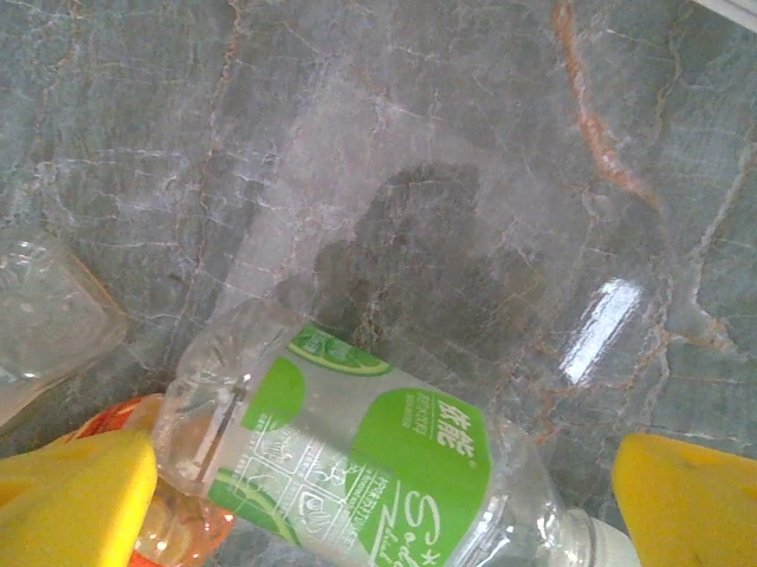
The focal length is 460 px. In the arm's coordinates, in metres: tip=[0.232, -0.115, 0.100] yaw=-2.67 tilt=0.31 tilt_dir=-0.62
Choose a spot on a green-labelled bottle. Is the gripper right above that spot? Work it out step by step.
Green-labelled bottle: pixel (390, 454)
Spot straight below the gripper: (417, 329)
Error right in the image ≈ -0.004 m
Error up in the image ≈ -0.021 m
Image right, in the arm's axes = (cos(yaw), sin(yaw)) = (cos(-2.67), sin(-2.67)) = (-0.891, -0.454)
Image up, in the arm's axes = (-sin(yaw), cos(yaw)) = (0.454, -0.891)
Move = error right × image right + error up × image up = -0.004 × (-0.891, -0.454) + (-0.021) × (0.454, -0.891) = (-0.006, 0.021) m
Target = tip + move = (0.232, -0.115) + (-0.006, 0.021) = (0.226, -0.094) m
Length of the move = √((-0.006)² + 0.021²) = 0.022 m
Lined up (within 0.02 m)? 0.022 ≥ 0.02, so no
